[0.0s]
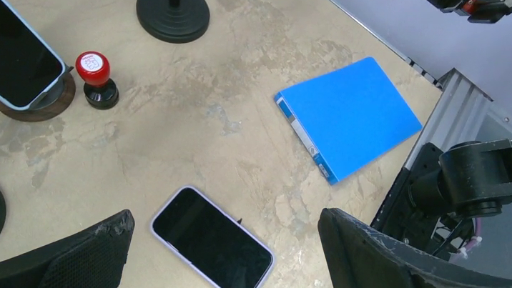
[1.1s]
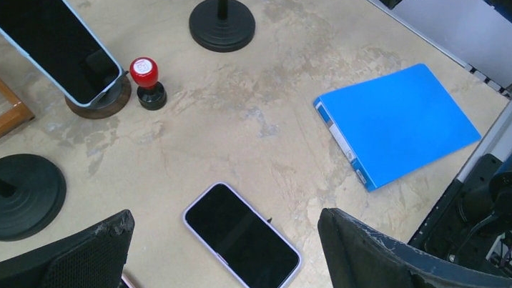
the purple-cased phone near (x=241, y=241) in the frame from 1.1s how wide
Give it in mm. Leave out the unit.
76
